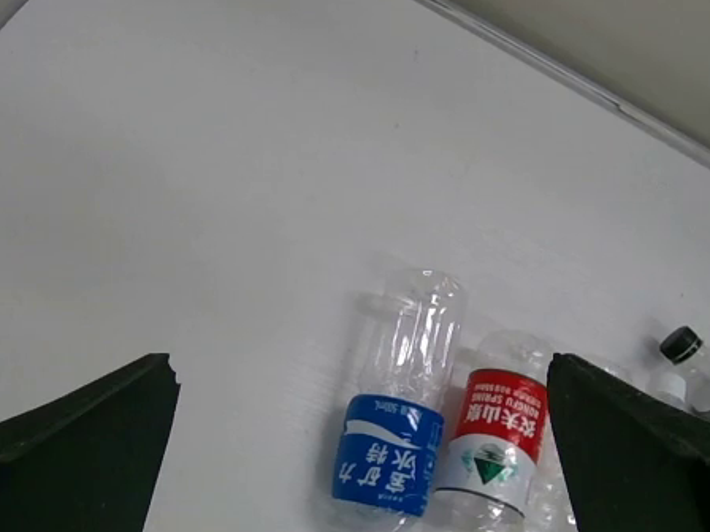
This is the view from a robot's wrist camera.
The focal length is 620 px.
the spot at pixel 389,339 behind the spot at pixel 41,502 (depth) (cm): 37.8
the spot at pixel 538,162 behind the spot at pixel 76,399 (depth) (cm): 47.8
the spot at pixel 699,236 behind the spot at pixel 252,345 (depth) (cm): 17.9
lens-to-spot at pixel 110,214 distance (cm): 44.8
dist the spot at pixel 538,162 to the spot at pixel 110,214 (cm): 38.2
